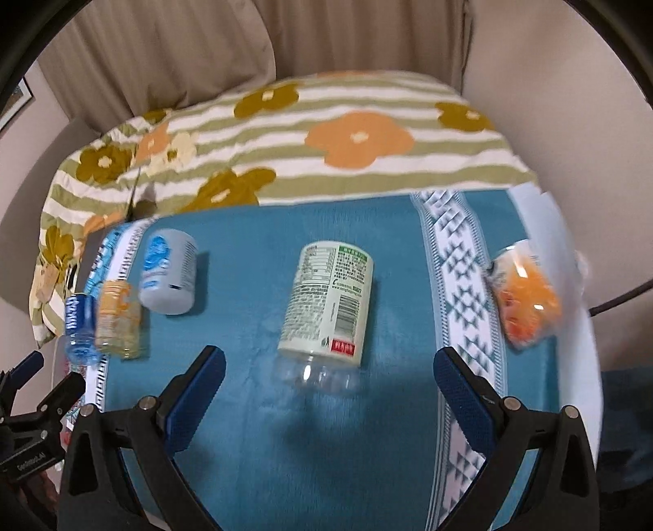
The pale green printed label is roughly 57 millimeters across.
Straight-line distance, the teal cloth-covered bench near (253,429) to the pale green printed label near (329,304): 136 millimeters.
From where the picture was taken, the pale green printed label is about 164 millimeters away.
